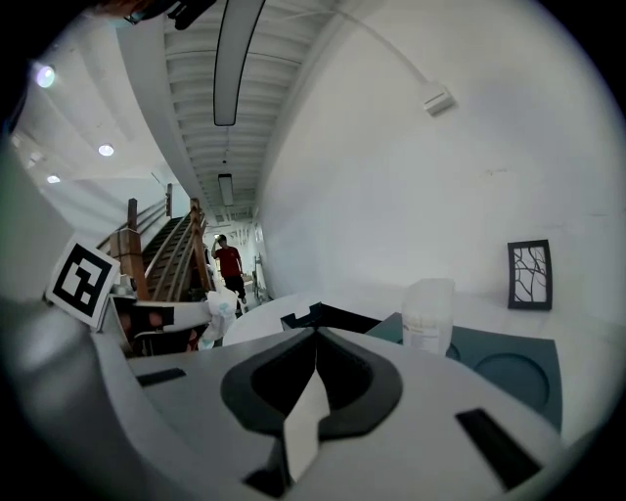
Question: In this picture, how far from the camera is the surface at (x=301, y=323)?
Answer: 370 mm

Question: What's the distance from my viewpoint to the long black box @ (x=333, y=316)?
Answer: 377 mm

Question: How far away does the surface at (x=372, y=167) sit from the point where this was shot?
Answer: 530 mm

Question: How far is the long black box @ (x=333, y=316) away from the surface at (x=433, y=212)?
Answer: 427 mm

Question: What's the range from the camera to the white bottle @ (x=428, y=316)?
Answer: 93 mm

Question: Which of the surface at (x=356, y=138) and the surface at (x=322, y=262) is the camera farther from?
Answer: The surface at (x=322, y=262)

